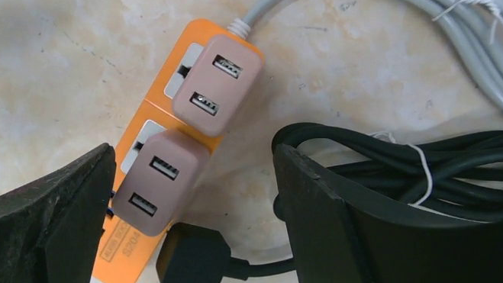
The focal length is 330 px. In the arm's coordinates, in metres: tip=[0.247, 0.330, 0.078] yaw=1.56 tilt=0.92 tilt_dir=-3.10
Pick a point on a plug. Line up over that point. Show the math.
Plug: at (213, 91)
Going straight down, the gripper lands at: (196, 149)
Gap right in the image ≈ 0.008 m
Gap up in the image ≈ 0.025 m
Image right, in the arm's axes = (cos(yaw), sin(yaw)) = (cos(1.56), sin(1.56)) = (0.011, 1.000)
Image up, in the arm's axes = (-sin(yaw), cos(yaw)) = (-1.000, 0.011)
Move = gap right · image right + gap up · image up = 0.008 · (0.011, 1.000) + 0.025 · (-1.000, 0.011) = (-0.025, 0.008) m
Goal = tip + move = (0.247, 0.330) + (-0.025, 0.008) = (0.222, 0.338) m
Length of the move = √((-0.025)² + 0.008²) = 0.026 m
Lined up before the move (within 0.02 m)? 0.026 ≥ 0.02, so no
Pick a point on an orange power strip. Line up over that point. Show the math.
Orange power strip: at (125, 250)
Going straight down, the gripper lands at: (196, 149)
Gap right in the image ≈ -0.043 m
Gap up in the image ≈ -0.060 m
Image right, in the arm's axes = (cos(yaw), sin(yaw)) = (cos(1.56), sin(1.56)) = (0.011, 1.000)
Image up, in the arm's axes = (-sin(yaw), cos(yaw)) = (-1.000, 0.011)
Move = gap right · image right + gap up · image up = -0.043 · (0.011, 1.000) + (-0.060) · (-1.000, 0.011) = (0.060, -0.044) m
Goal = tip + move = (0.247, 0.330) + (0.060, -0.044) = (0.307, 0.286) m
Length of the move = √(0.060² + (-0.044)²) = 0.074 m
Lined up before the move (within 0.02 m)? 0.074 ≥ 0.02, so no
